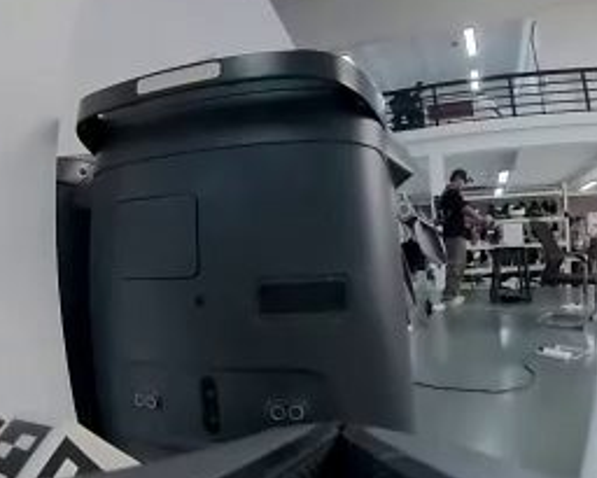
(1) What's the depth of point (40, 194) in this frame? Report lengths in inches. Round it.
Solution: about 20 inches
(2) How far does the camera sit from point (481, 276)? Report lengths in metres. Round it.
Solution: about 4.31 metres
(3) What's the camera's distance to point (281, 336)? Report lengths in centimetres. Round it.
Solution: about 46 centimetres
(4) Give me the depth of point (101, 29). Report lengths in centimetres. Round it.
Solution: about 142 centimetres
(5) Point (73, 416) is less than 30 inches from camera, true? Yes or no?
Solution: yes
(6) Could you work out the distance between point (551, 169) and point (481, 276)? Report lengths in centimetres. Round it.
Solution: about 242 centimetres
